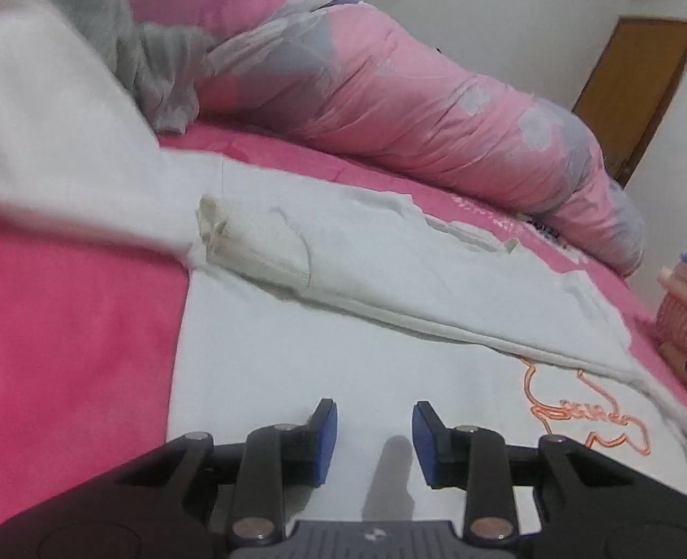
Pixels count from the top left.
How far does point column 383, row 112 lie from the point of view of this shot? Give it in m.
0.537 meters

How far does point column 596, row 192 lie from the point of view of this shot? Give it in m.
0.822 meters

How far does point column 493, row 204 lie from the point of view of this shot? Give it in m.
0.741 meters

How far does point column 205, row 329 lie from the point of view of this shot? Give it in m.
0.171 meters

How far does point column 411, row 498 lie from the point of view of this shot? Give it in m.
0.131 meters

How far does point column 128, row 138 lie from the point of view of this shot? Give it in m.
0.268 meters

